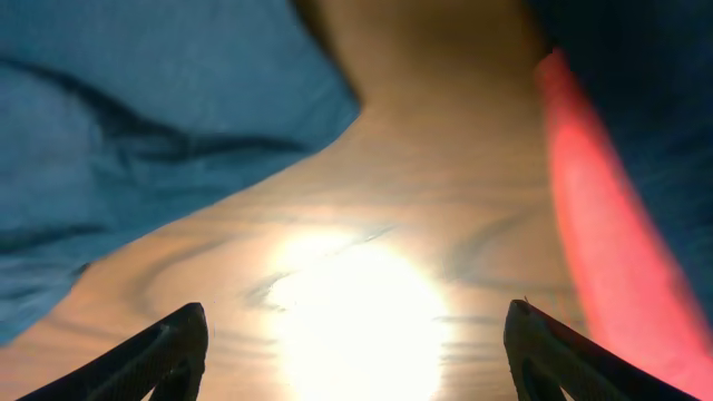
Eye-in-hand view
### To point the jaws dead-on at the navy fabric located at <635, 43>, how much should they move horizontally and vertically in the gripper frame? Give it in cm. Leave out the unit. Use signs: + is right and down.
(15.2, -6.7)

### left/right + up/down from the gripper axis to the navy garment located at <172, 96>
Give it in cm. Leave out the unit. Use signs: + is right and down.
(-12.4, -3.3)

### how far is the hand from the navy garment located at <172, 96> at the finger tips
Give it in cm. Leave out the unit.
21.9

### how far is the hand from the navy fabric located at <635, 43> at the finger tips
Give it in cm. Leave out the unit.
21.8

